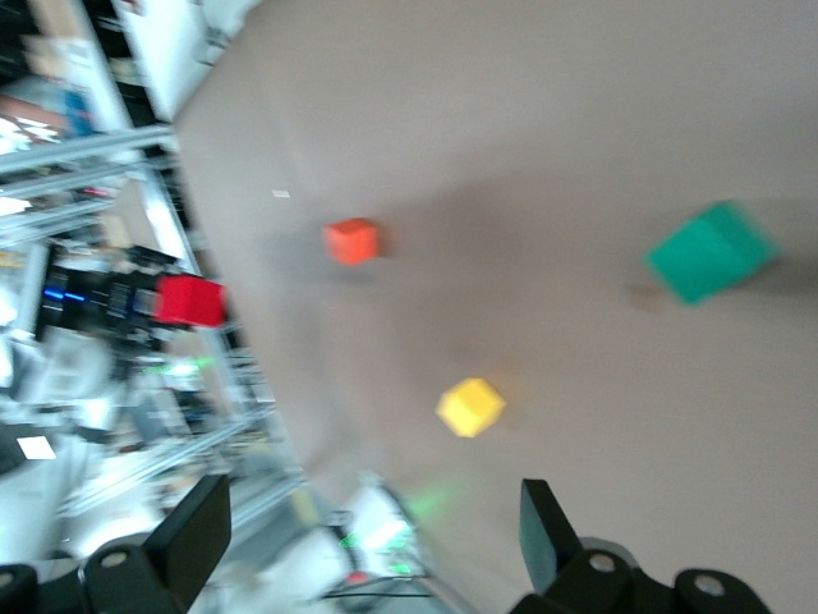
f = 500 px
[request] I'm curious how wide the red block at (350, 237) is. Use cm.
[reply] 8 cm
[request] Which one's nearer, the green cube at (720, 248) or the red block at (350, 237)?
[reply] the green cube
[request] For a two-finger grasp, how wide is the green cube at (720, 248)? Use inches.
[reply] 2 in
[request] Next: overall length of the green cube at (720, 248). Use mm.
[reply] 71 mm
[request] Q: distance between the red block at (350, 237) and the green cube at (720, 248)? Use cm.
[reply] 49 cm
